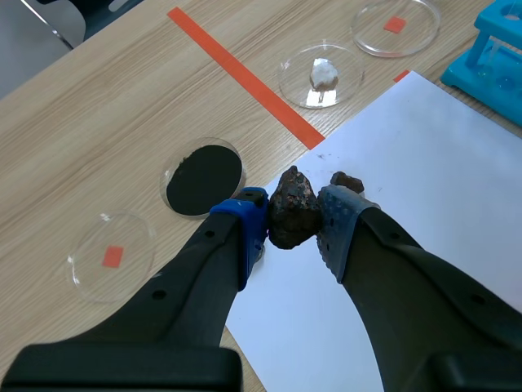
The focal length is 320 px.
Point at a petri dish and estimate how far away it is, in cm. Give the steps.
Position in the image: (388, 28)
Opposite edges: (351, 28), (438, 28)
Apparent size = 438 - 351 = 87 px
Physical size: about 9.1 cm
Depth = focal length * physical size / apparent size = 320 * 9.1 / 87 = 33.5 cm
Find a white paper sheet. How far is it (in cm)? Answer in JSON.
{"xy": [439, 167], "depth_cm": 28.0}
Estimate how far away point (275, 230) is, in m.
0.121
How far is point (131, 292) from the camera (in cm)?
29.2
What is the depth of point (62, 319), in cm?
29.7
